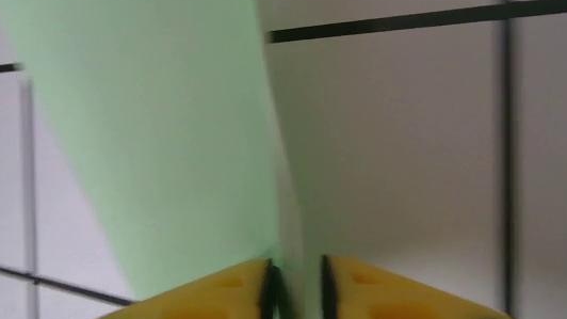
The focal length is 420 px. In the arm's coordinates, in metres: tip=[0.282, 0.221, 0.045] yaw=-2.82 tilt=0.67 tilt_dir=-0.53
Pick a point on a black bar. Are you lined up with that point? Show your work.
Black bar: at (6, 67)
Where the gripper would land if it went straight down: (353, 242)
Error right in the image ≈ -0.171 m
Error up in the image ≈ 0.068 m
Image right, in the arm's axes = (cos(yaw), sin(yaw)) = (cos(-2.82), sin(-2.82)) = (-0.949, -0.316)
Image up, in the arm's axes = (-sin(yaw), cos(yaw)) = (0.316, -0.949)
Move = error right * image right + error up * image up = -0.171 * (-0.949, -0.316) + 0.068 * (0.316, -0.949) = (0.184, -0.010) m
Goal = tip + move = (0.282, 0.221) + (0.184, -0.010) = (0.466, 0.211) m
Length of the move = sqrt(0.184^2 + (-0.010)^2) = 0.184 m
Lined up (within 0.02 m)? 0.184 >= 0.02, so no
